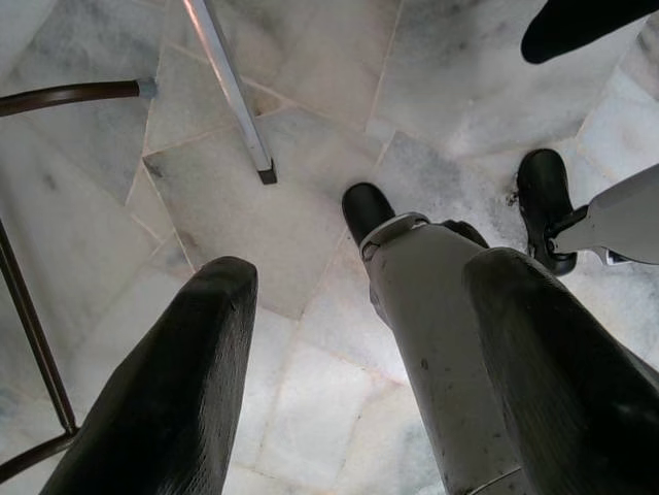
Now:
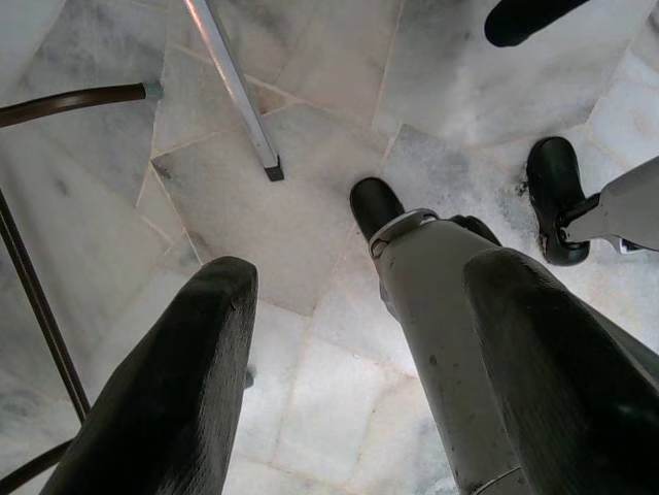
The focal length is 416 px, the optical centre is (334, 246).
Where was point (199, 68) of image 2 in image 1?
[194, 68]
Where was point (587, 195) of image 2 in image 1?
[575, 207]
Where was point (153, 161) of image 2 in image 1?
[145, 159]
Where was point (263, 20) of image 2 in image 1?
[260, 22]
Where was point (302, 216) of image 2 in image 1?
[293, 219]
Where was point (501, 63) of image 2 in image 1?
[495, 74]
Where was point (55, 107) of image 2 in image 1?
[46, 101]
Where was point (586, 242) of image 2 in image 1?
[573, 254]
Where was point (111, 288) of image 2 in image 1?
[97, 286]
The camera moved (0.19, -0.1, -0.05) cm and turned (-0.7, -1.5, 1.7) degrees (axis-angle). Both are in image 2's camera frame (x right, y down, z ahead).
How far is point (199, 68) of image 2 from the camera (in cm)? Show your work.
Match in image 1: (194, 68)
Lens distortion: small
With the camera's turn undone = (194, 68) rotated by (0.7, 1.5, -1.7) degrees = (200, 68)
Shift in x = 200 - 199 = 1 px, too small to triangulate
Estimated depth ≈ 58.3 cm
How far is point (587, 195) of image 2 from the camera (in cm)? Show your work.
Match in image 1: (575, 207)
Lens distortion: small
With the camera's turn undone = (575, 207) rotated by (0.7, 1.5, -1.7) degrees = (589, 194)
Shift in x = 589 - 587 = 2 px, too small to triangulate
Estimated depth ≈ 61.6 cm
